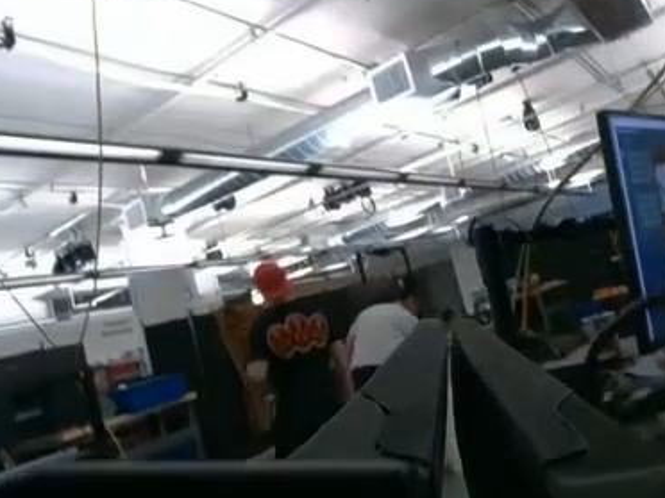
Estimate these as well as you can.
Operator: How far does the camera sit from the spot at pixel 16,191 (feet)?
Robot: 15.9
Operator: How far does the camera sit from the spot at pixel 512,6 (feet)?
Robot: 12.1
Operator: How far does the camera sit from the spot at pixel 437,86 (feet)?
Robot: 13.0
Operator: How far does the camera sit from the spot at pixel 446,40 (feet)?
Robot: 12.7
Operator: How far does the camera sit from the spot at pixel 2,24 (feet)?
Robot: 9.9
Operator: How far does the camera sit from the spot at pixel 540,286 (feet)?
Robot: 4.5
